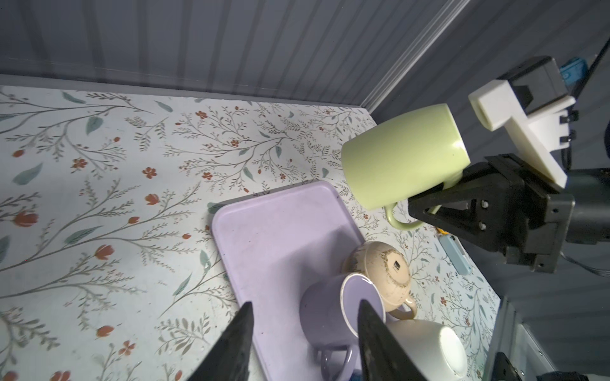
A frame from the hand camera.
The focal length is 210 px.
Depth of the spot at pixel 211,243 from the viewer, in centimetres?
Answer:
29.6 cm, roughly.
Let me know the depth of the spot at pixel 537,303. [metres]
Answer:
About 0.590 m.
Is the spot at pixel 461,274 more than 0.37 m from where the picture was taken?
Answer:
Yes
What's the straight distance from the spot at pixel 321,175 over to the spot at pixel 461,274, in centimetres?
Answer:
Approximately 46.1 cm.
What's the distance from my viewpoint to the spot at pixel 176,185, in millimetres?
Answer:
That's 310 mm.
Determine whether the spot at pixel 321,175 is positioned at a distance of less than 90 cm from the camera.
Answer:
Yes
